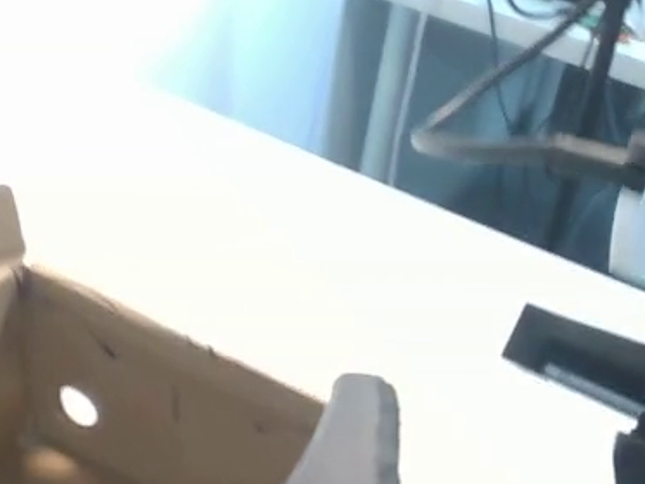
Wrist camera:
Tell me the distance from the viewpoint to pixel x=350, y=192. 88.0cm
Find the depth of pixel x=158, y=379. 52.8cm
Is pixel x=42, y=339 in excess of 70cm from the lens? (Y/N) N
